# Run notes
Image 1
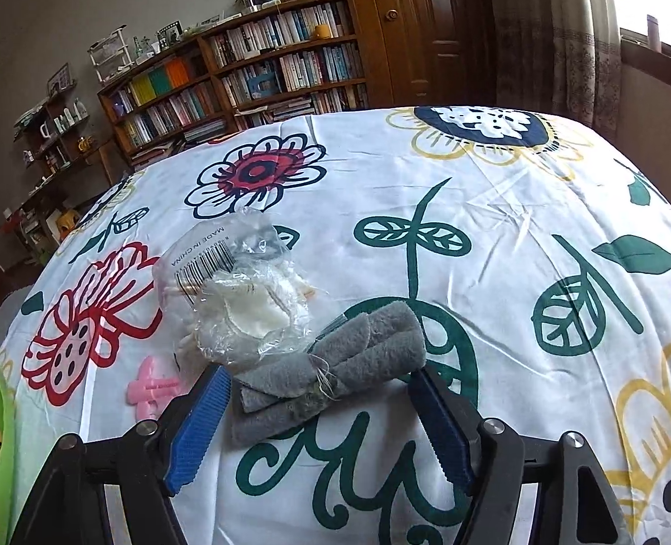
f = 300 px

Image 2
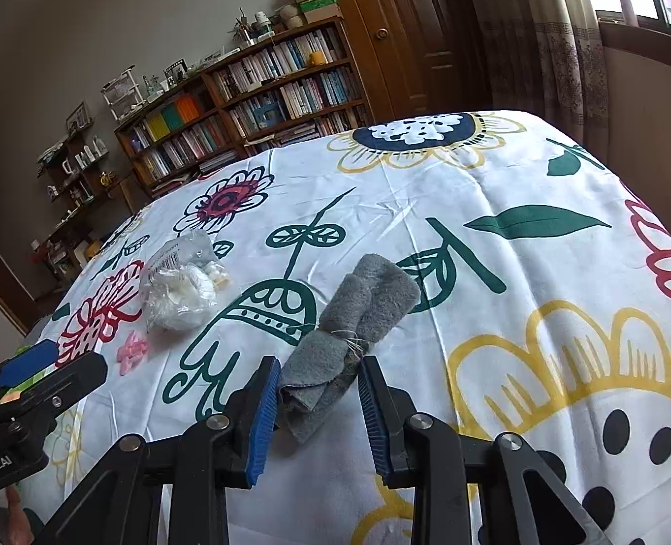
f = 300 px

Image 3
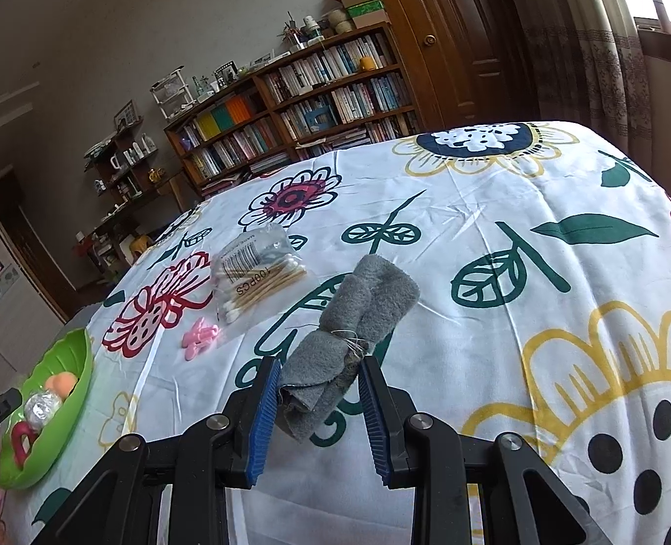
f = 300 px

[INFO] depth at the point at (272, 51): 149.0 cm
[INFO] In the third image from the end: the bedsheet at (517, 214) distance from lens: 17.3 cm
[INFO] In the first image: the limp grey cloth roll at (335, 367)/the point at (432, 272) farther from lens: the point at (432, 272)
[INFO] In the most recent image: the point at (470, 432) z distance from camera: 11.1 cm
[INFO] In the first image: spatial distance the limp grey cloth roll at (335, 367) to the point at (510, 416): 7.6 cm
